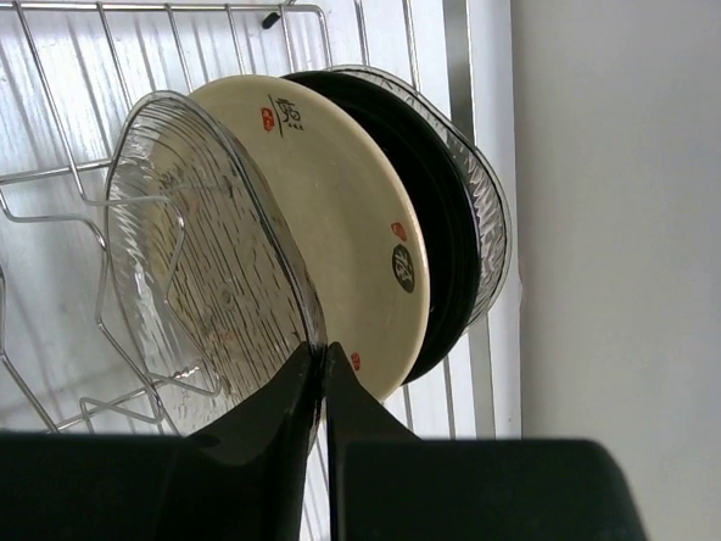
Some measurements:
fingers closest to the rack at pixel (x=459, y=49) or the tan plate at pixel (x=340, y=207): The tan plate
